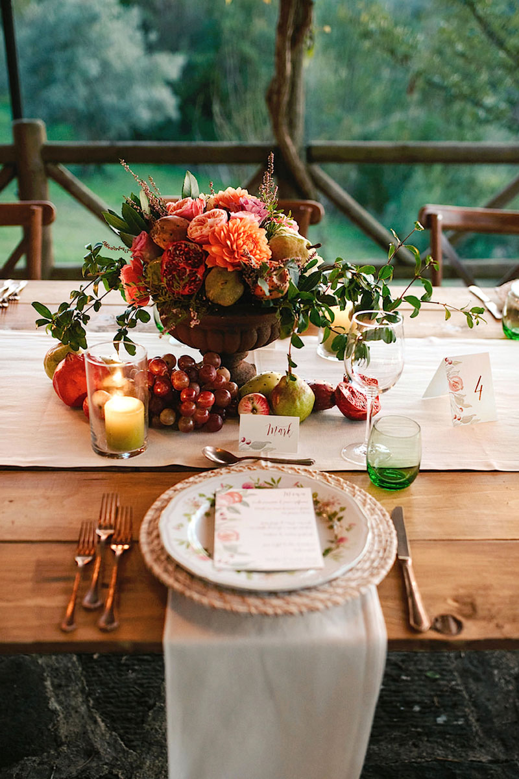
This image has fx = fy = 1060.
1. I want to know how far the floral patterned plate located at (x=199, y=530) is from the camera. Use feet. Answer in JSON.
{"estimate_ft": 4.5}
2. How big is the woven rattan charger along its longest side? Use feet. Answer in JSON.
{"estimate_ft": 1.0}
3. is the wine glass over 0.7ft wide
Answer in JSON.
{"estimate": false}
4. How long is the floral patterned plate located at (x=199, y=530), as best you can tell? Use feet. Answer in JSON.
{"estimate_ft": 0.9}
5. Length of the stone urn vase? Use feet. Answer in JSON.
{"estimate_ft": 0.6}
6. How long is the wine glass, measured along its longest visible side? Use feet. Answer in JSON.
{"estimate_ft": 0.7}
